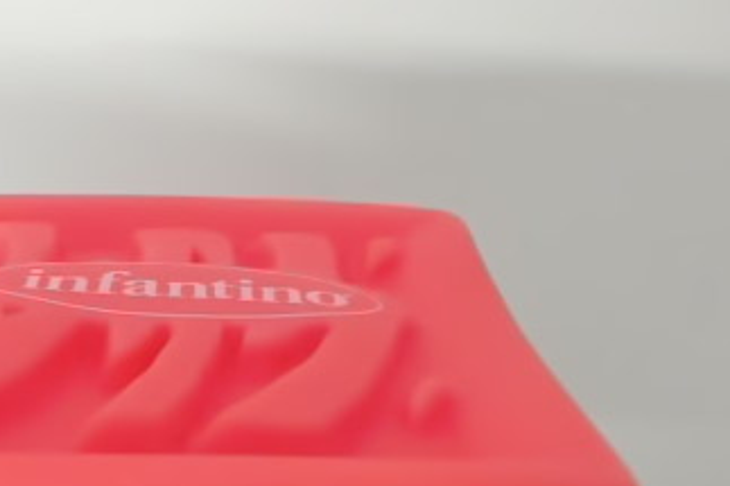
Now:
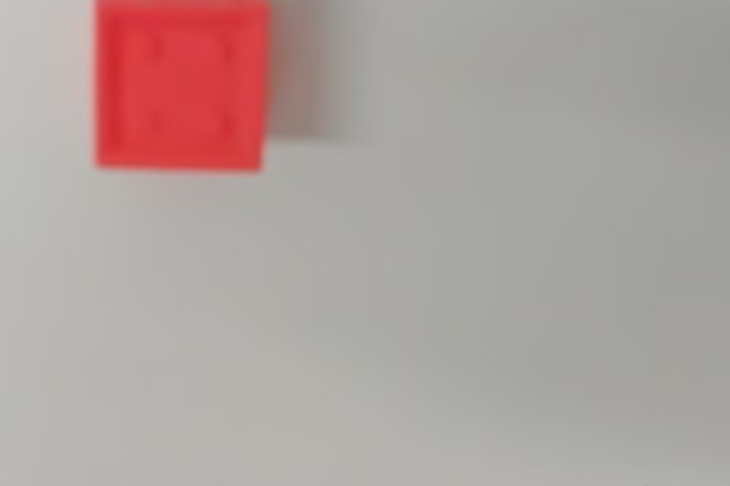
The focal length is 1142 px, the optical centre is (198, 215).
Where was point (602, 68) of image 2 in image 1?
out of view
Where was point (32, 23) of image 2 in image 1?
[1, 185]
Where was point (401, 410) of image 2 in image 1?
out of view
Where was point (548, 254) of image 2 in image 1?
out of view
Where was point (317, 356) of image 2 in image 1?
out of view
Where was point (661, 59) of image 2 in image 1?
out of view
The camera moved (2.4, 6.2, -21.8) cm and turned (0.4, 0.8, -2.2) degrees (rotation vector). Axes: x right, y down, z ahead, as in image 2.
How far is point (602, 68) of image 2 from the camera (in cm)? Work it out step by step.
Same point in image 1: out of view, so can't triangulate
Depth by eye ≈ 40.5 cm
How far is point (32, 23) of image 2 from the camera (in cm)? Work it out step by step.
Same point in image 1: (1, 185)
Lens distortion: small
Without the rotation = (1, 185) rotated by (-0.4, -0.8, 2.2) degrees = (-14, 185)
Parallax in y = 185 - 23 = 162 px
Pixels from centre = 185 - 215 = -30 px
Depth = (focal length * move down - pixels from centre * move ahead) / parallax = (1142 * 6.2 - (-30) * (-21.8)) / 162 = (7080.4 - 654) / 162 = 6426.4 / 162 = 39.7 cm
